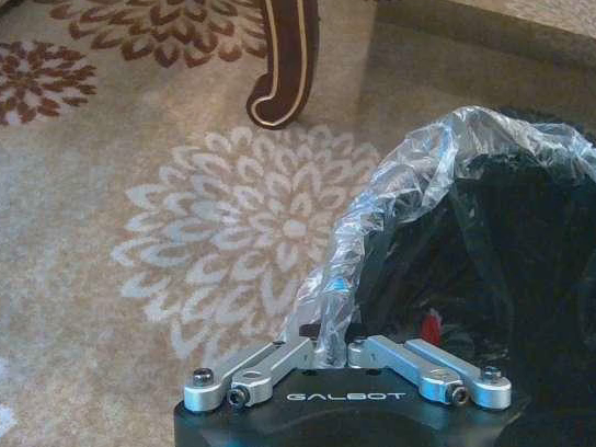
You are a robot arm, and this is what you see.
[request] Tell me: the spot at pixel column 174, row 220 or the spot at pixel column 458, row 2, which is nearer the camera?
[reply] the spot at pixel column 174, row 220
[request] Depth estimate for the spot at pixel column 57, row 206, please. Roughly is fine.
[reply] 22 inches
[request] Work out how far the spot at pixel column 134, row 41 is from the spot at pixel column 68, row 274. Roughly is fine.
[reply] 20 inches
